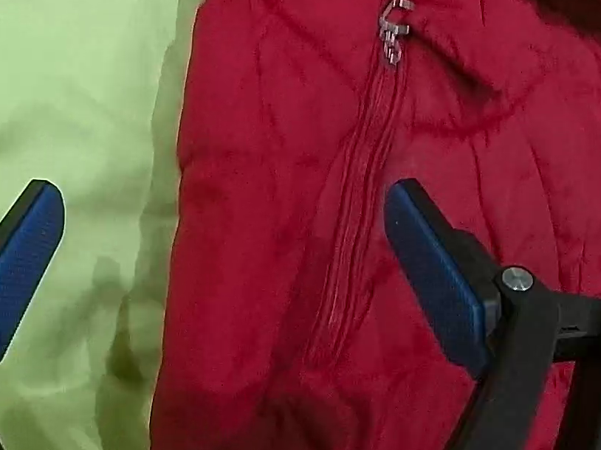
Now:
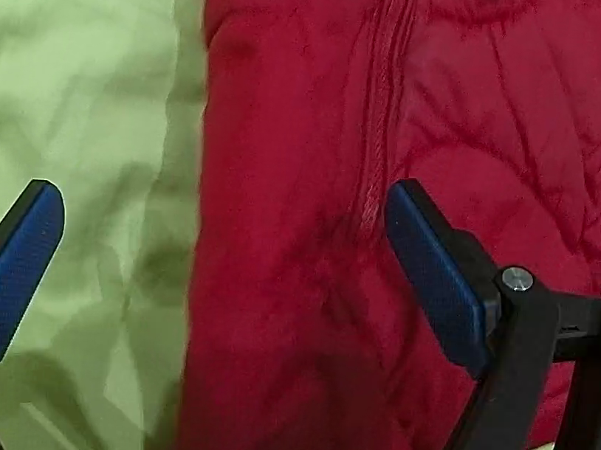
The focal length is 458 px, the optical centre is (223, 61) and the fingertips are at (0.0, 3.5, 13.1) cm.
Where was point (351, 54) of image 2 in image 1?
[326, 180]
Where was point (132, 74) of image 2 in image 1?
[107, 193]
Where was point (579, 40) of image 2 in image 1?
[567, 134]
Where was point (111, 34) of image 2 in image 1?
[88, 150]
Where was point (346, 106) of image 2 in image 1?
[314, 238]
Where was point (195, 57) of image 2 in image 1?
[169, 174]
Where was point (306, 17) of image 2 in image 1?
[283, 139]
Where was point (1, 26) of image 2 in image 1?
out of view
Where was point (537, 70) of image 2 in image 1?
[518, 176]
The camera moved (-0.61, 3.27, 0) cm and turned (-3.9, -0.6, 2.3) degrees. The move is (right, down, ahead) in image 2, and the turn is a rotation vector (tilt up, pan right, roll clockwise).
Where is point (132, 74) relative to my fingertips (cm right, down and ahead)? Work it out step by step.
In image 1: (107, 193)
Lens distortion: small
Without the rotation = (107, 193) rotated by (3.9, 0.6, -2.3) degrees = (119, 164)
Disparity in y = 164 - 74 = 90 px
Pixels from centre = 164 - 61 = 103 px
Depth = (focal length · move down - pixels from centre · move ahead) / disparity = (458 · 3.27 - 103 · 0) / 90 = (1497.66 - 0) / 90 = 1497.66 / 90 = 16.6 cm
Right of the camera = (x - centre x) · depth / focal length = (132 - 223) · 16.6 / 458 = -3.3 cm
Down from the camera = (y - centre y) · depth / focal length = (74 - 61) · 16.6 / 458 = 0.5 cm
Offset = (right, down, depth) - fingertips = (-3.3, 0.5, 16.6) - (0.0, 3.5, 13.1) = (-3.3, -3.0, 3.5) cm
Is that point where the fingertips would close? no
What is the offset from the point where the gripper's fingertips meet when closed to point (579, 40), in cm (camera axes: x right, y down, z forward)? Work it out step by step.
In image 1: (567, 134)
Lens distortion: too large to triangulate
Estimated depth ≈ 20.5 cm
Right of the camera ≈ 20.6 cm
Down from the camera ≈ -1.2 cm
Offset = (right, down, depth) - fingertips = (20.6, -1.2, 20.5) - (0.0, 3.5, 13.1) = (20.6, -4.7, 7.4) cm
Is that point where the fingertips would close? no
